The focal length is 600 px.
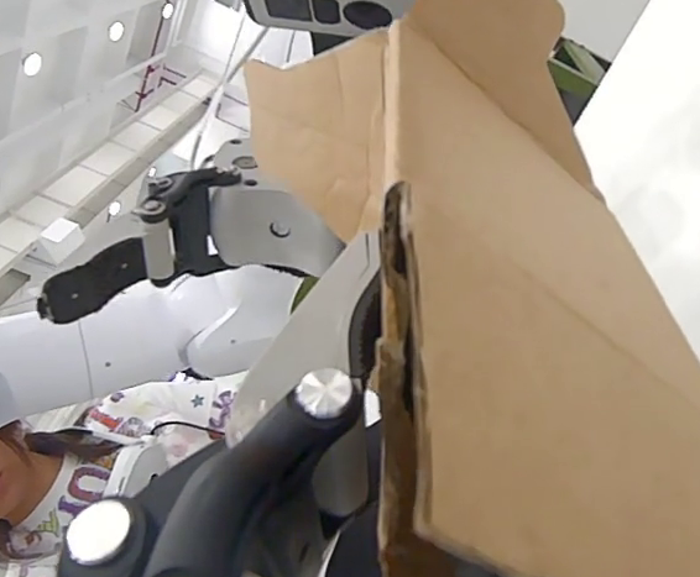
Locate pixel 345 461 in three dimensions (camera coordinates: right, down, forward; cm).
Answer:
(-0.1, 2.3, 8.6)

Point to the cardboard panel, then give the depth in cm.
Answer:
(532, 367), 7.4 cm

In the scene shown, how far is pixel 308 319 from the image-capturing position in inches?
4.16

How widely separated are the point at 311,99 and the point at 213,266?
12.2cm

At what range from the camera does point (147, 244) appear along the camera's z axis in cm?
22.4

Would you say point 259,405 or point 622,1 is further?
point 622,1

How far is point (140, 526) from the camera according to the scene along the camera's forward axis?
78mm

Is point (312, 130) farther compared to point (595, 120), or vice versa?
point (595, 120)

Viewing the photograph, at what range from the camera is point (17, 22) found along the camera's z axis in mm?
4997

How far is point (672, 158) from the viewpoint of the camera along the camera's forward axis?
0.390m

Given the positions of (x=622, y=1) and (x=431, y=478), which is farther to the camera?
(x=622, y=1)

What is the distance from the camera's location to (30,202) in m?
5.976

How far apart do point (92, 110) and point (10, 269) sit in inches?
76.05

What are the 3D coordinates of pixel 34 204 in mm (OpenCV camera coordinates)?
(-3047, -849, 5928)

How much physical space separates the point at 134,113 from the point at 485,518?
7.312 meters

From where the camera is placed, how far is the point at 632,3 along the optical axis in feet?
4.183

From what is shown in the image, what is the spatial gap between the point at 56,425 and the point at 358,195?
3.132ft

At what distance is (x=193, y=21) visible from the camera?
21.377ft
